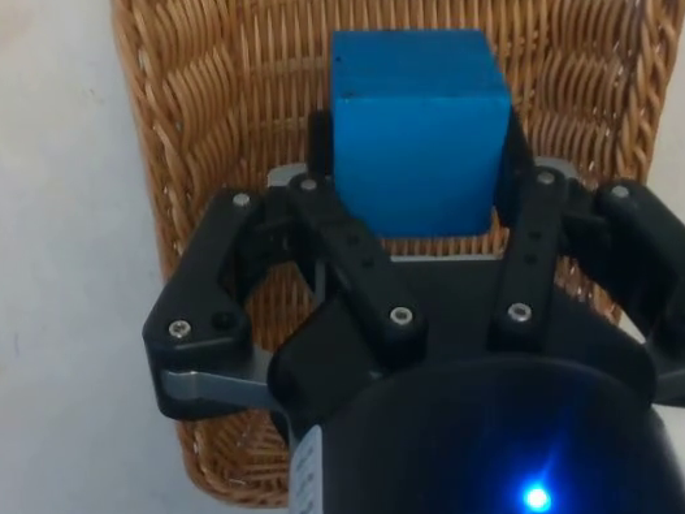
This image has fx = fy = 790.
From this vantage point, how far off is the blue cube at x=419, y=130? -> I'd estimate 19.7 centimeters.
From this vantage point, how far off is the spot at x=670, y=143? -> I'd estimate 36.9 centimeters.
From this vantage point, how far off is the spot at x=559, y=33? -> I'd estimate 31.9 centimeters.
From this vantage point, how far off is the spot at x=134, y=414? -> I'd estimate 42.8 centimeters.
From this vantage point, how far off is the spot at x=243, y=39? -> I'd estimate 31.2 centimeters.
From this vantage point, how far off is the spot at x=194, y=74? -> I'd estimate 29.2 centimeters.
